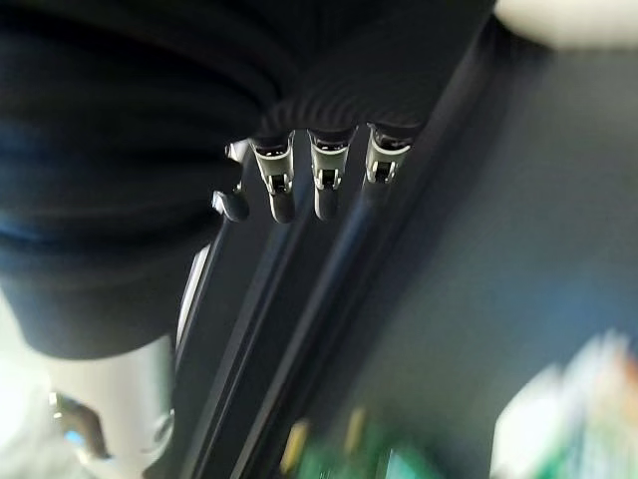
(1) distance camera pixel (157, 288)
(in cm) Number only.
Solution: 6.1
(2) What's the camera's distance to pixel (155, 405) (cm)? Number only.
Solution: 8.2
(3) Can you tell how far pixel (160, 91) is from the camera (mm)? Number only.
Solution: 47
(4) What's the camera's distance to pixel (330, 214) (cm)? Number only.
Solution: 18.9
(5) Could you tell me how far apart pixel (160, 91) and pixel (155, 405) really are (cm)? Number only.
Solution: 7.4
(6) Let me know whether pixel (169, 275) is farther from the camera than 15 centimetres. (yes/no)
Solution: no
